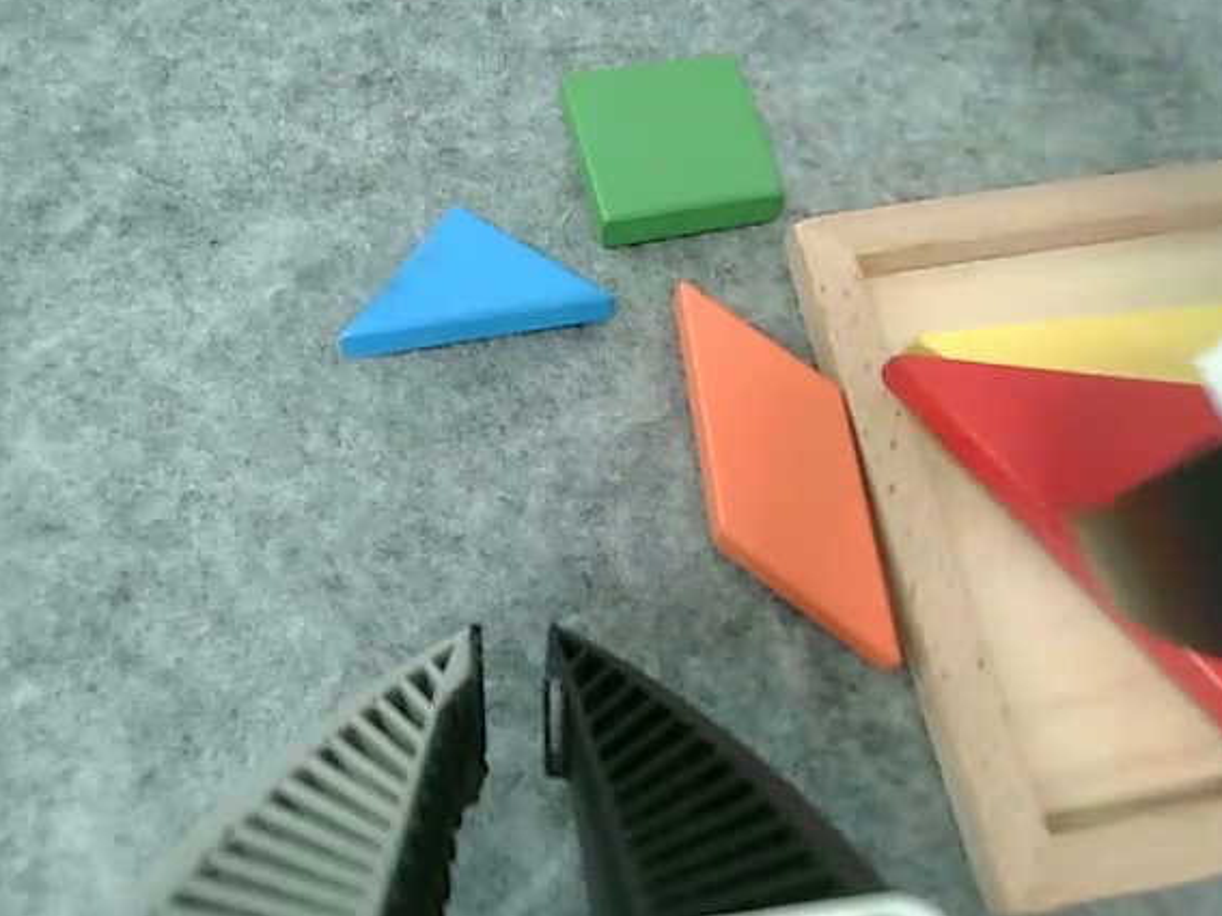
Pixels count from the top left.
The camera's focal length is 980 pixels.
Measured across, the green square at <673, 147> comes to 35 mm.
The distance between the camera and the blue triangle at <473, 287> comes out to 164 mm.
From where the picture was taken, the square wooden tray at <921, 611> is about 146 mm away.
